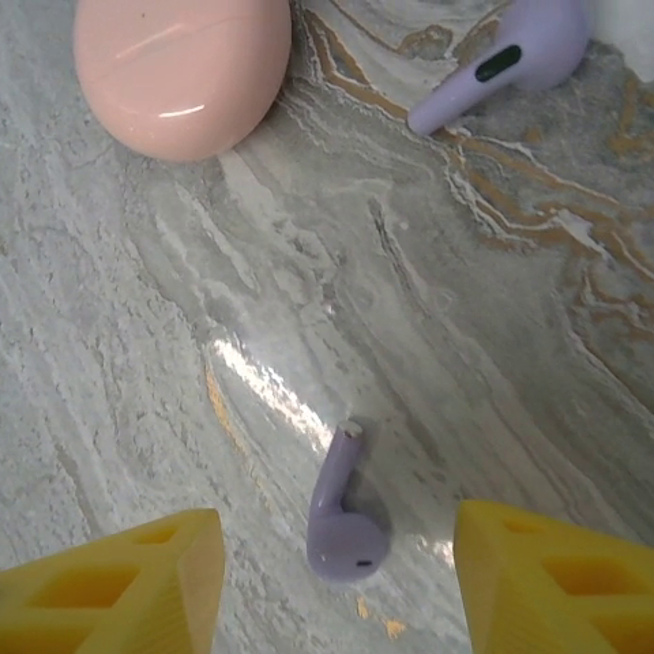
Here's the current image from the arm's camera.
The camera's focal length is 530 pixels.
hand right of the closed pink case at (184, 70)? yes
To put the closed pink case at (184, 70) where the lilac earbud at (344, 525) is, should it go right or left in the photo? right
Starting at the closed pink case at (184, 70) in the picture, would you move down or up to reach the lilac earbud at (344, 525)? down
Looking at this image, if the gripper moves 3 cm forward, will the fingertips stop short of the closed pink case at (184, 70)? yes
